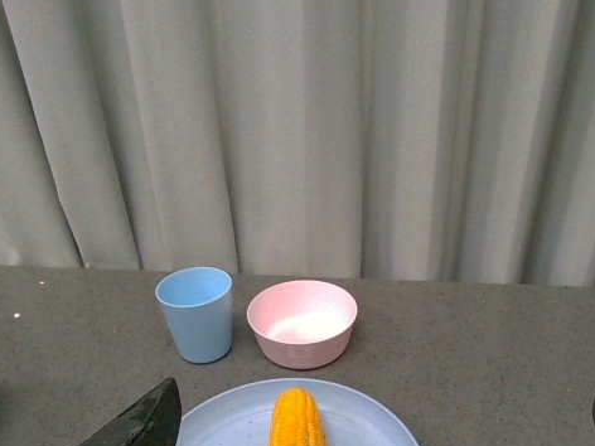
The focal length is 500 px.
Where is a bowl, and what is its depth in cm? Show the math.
Location: (300, 319)
Edge pixels: (250, 324), (353, 324)
Size in the image = 353 - 250 = 103 px
True size ≈ 11.5 cm
Depth = focal length × true size / size in the image = 500 × 11.5 / 103 = 55.8 cm
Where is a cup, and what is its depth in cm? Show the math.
Location: (185, 294)
Edge pixels: (193, 267), (193, 362)
Size in the image = 362 - 267 = 95 px
True size ≈ 10.4 cm
Depth = focal length × true size / size in the image = 500 × 10.4 / 95 = 54.7 cm
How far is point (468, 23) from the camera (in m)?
0.559
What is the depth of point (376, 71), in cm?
59.4
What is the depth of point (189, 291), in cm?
56.0
